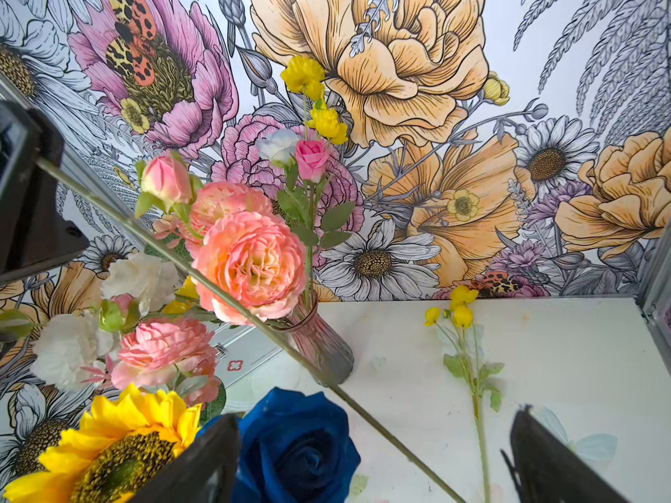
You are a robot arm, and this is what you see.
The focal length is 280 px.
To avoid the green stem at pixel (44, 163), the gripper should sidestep right.
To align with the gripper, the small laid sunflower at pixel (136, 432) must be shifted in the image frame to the right.
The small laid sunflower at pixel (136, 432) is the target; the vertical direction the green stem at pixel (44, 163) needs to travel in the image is down.
